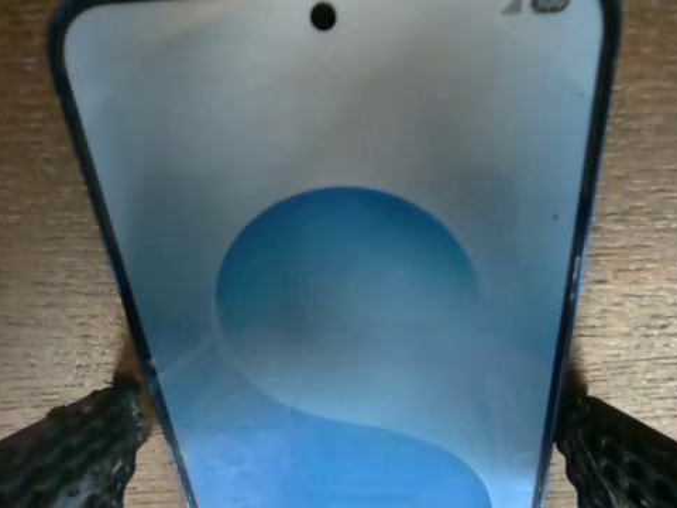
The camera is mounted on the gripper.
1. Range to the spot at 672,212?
~78 mm
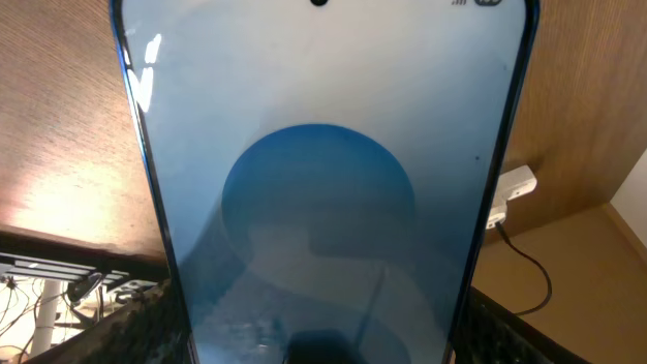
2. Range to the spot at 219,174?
~73 mm
